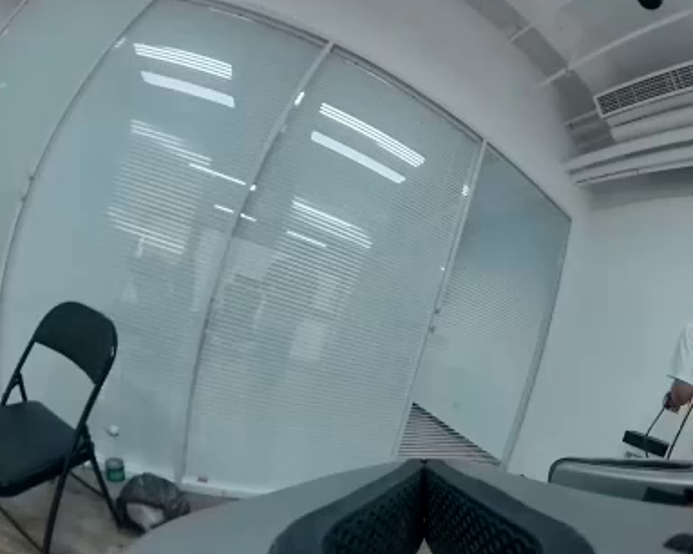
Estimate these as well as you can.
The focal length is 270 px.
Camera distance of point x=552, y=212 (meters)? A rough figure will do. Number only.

1.88

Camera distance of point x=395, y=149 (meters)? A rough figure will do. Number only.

1.52

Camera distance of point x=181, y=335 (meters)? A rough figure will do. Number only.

1.19

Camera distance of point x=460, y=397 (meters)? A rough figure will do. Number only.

1.53

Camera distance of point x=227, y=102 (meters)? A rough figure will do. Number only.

1.32

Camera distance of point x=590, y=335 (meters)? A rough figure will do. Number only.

1.59

